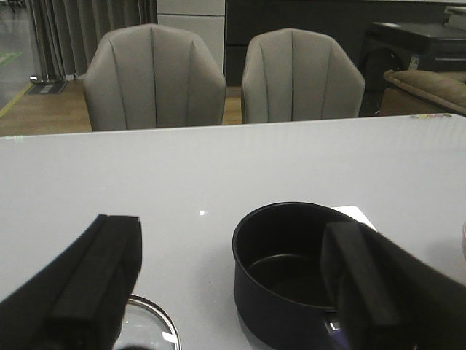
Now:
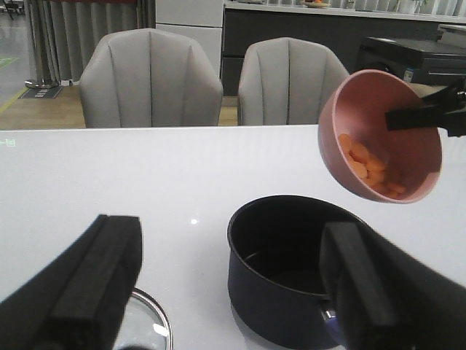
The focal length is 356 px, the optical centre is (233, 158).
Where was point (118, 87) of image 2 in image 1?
[121, 85]
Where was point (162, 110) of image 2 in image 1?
[166, 108]
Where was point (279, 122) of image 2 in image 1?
[284, 118]
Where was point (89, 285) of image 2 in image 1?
on the gripper
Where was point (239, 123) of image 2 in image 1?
[243, 119]
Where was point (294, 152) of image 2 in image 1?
[298, 150]
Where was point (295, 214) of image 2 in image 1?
[299, 220]
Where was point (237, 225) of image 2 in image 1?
[241, 234]
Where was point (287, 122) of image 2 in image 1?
[291, 116]
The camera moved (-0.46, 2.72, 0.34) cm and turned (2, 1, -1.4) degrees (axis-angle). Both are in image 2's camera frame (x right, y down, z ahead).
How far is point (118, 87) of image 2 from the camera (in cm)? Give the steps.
In image 1: (121, 85)
Lens distortion: small
With the camera's turn undone = (121, 85) rotated by (-2, -1, 1.4) degrees = (117, 95)
Parallax in y = 95 - 87 = 8 px, too small to triangulate
Depth: about 125.0 cm
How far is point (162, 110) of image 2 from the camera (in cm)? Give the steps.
In image 1: (166, 108)
Lens distortion: small
With the camera's turn undone = (166, 108) rotated by (-2, -1, 1.4) degrees = (161, 119)
Parallax in y = 119 - 110 = 9 px, too small to triangulate
Depth: about 133.2 cm
